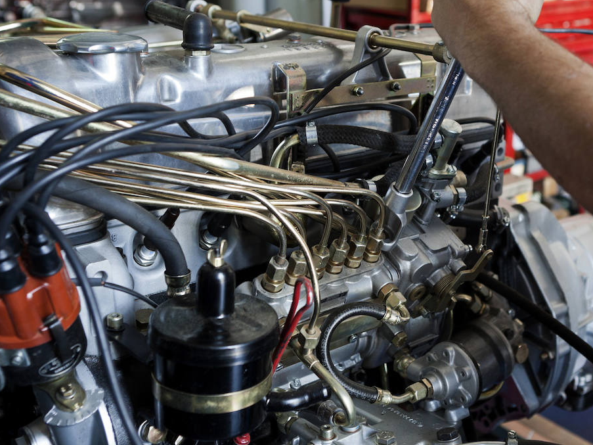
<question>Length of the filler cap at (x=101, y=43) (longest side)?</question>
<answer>8 centimetres</answer>
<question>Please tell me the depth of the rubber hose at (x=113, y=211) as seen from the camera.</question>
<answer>82 centimetres</answer>
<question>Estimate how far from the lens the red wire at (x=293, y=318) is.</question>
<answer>87 centimetres</answer>
